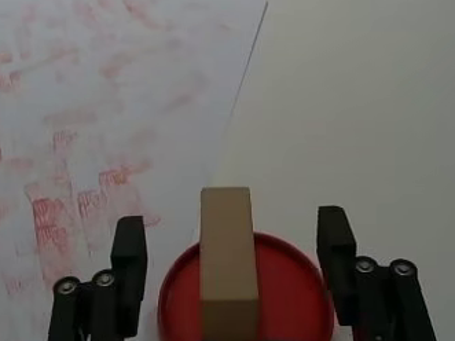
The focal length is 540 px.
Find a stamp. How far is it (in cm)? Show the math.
Location: (228, 264)
Endpoints: (200, 265), (256, 265)
Apparent size = 256 - 200 = 56 px
Physical size: about 1.6 cm
Distance = focal length * physical size / apparent size = 540 * 1.6 / 56 = 15.4 cm
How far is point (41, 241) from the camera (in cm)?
22.4
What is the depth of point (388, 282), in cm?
14.7
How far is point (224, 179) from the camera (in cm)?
25.4
